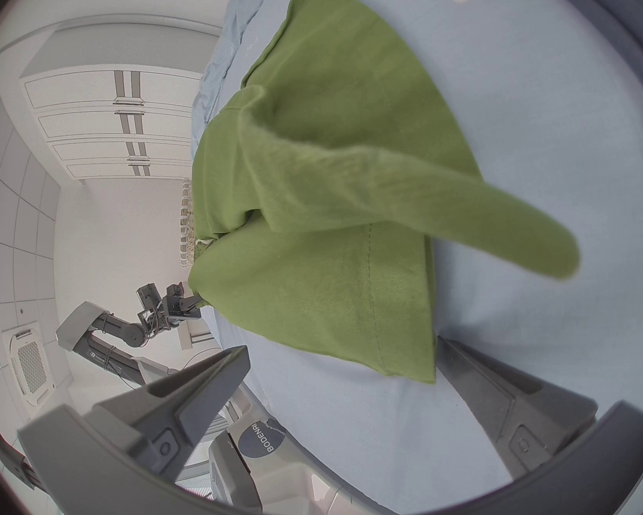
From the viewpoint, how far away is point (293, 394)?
0.186m

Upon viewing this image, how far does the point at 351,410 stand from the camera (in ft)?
0.388

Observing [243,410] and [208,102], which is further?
[208,102]

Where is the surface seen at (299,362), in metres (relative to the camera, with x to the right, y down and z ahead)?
(-0.020, 0.093, 0.168)

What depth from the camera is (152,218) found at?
7.281ft

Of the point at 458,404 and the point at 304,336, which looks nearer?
the point at 458,404

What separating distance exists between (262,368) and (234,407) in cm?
25.2

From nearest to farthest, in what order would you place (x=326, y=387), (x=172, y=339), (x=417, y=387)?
(x=417, y=387)
(x=326, y=387)
(x=172, y=339)

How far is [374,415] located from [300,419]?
0.124 meters

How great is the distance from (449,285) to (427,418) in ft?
0.225

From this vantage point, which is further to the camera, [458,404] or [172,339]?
[172,339]

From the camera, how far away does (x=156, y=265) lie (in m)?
2.563

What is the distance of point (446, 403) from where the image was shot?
0.068 meters

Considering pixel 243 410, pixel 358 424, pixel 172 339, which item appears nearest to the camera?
pixel 358 424

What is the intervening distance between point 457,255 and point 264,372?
0.903 ft

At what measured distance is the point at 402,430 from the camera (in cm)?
8.6

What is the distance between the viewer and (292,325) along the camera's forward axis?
4.74 inches

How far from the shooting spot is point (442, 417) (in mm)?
68

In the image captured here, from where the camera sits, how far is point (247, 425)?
0.268 m

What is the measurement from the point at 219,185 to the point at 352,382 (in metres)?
0.173

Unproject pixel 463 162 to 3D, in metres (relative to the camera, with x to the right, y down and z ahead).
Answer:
(0.051, -0.034, 0.058)

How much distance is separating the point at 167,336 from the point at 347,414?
326.3 centimetres

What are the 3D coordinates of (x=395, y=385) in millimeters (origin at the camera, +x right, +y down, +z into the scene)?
(37, 66, 90)
